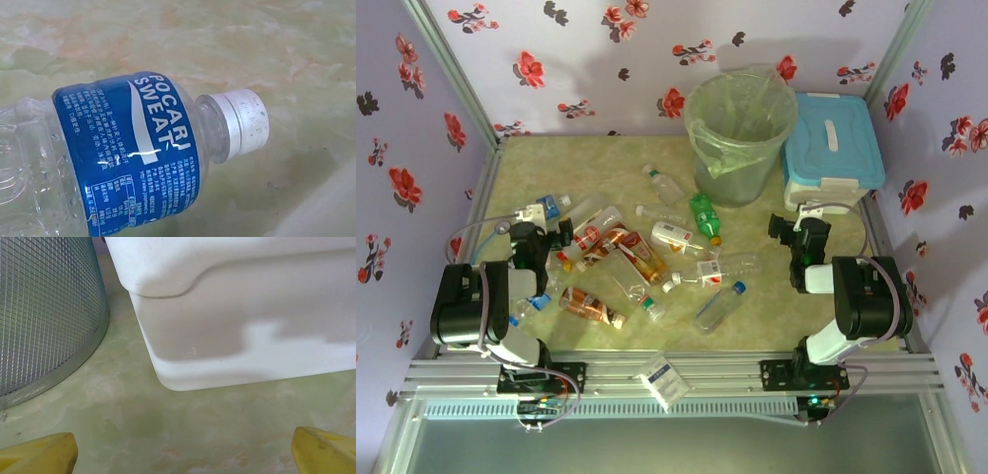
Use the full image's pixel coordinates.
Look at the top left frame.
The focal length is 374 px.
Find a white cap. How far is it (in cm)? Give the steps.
Pixel: (246, 121)
Opposite edges: (235, 90), (251, 150)
Span in pixels = sqrt((251 - 235)^2 + (150 - 90)^2) = 62 px
Physical span: about 2.8 cm
Distance = focal length * physical span / span in pixels = 374 * 2.8 / 62 = 16.9 cm
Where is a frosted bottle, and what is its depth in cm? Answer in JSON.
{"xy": [325, 226], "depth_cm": 12.2}
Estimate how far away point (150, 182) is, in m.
0.134
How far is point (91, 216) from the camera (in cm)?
13.3
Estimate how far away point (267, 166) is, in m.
0.198
